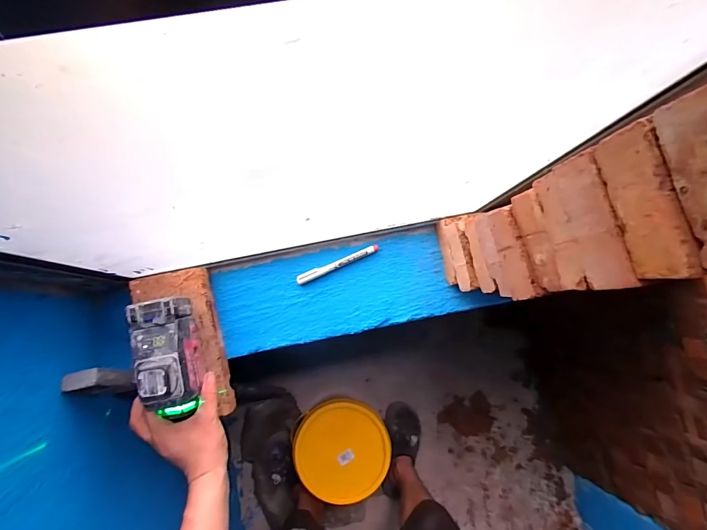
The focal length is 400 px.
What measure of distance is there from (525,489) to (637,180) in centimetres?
128.6

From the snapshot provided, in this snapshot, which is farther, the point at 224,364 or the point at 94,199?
the point at 224,364

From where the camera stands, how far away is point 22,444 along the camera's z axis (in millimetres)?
396

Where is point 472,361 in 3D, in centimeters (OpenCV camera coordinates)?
(37.4, 31.0, 128.9)

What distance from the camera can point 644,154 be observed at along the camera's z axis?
0.836ft

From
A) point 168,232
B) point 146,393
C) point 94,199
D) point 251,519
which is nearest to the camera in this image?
point 94,199

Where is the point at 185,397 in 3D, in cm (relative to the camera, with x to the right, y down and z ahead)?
(-20.2, 15.9, 46.7)

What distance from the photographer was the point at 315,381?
4.069 feet

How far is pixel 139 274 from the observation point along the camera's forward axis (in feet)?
1.851

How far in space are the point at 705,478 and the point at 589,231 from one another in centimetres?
84.2

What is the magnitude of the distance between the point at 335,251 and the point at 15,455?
459mm

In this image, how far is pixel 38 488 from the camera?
41.6cm

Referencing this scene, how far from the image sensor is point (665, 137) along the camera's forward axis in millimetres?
244

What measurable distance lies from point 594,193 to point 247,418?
1141mm

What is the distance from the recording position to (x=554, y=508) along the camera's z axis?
1.269m

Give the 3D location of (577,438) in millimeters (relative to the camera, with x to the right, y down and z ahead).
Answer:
(640, 499, 1177)

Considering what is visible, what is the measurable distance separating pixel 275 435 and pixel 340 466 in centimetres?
25.5

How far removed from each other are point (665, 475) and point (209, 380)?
1.002 metres

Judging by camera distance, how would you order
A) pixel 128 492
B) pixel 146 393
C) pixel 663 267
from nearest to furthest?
pixel 663 267 < pixel 146 393 < pixel 128 492

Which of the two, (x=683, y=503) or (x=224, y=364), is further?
(x=683, y=503)

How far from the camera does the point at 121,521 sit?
54.1cm

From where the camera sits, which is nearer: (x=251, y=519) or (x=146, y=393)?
(x=146, y=393)

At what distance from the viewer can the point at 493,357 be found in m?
1.282
